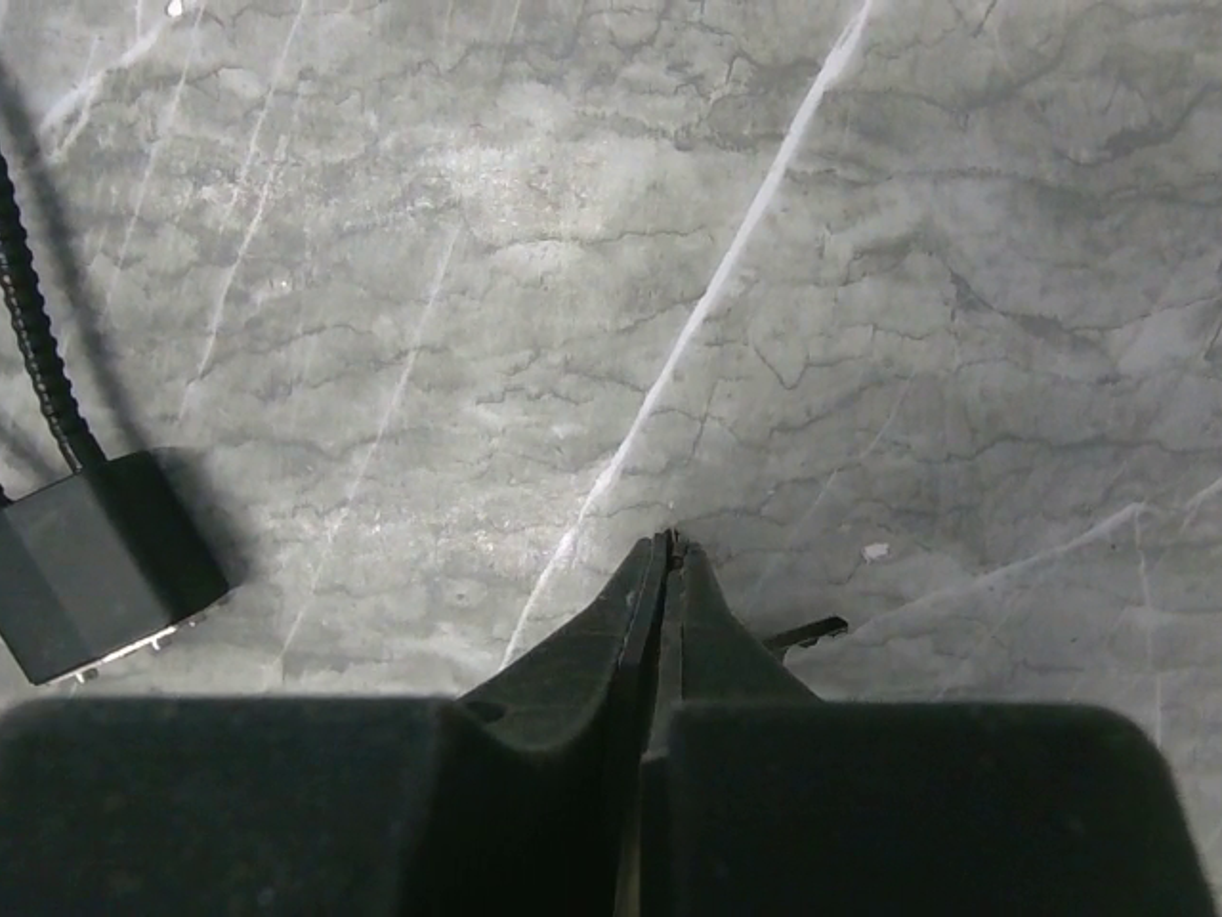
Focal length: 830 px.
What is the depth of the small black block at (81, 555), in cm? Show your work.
Real span ≈ 3.0 cm
Endpoints: (48, 488), (126, 646)
Span in pixels = √((126 - 48)² + (646 - 488)²) = 176 px
Distance from the camera = focal length · real span / span in pixels = 830 · 3.0 / 176 = 14.1 cm
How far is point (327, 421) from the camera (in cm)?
15.1
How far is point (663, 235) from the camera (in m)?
0.138
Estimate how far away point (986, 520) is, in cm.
14.8
